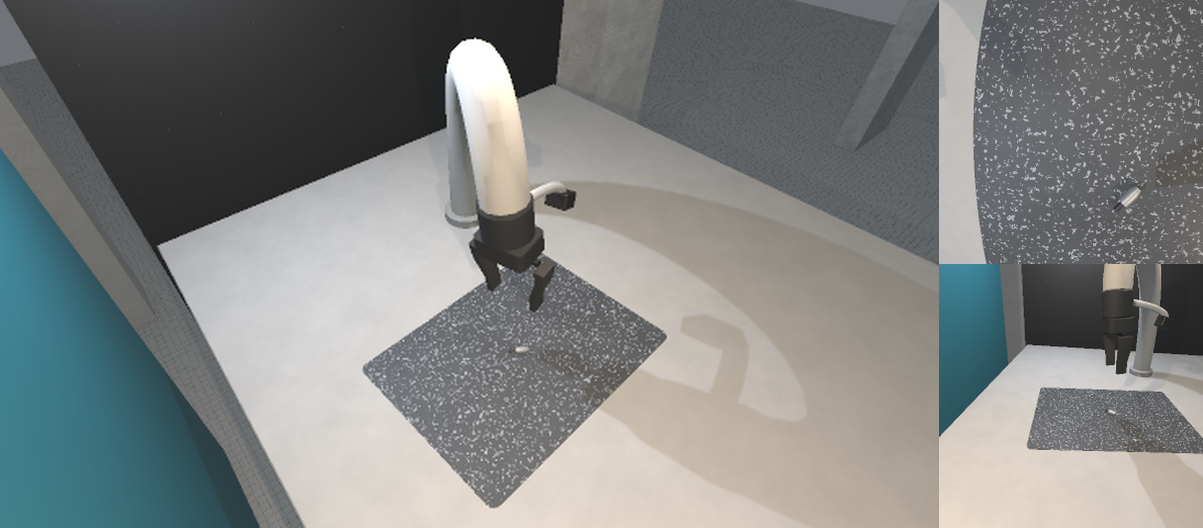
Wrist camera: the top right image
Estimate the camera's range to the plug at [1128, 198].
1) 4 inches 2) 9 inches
2
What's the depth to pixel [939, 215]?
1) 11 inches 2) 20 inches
1
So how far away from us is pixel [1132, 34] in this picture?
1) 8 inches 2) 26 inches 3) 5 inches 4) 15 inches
1
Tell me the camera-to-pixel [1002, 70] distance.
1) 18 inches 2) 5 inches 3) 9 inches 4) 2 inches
3
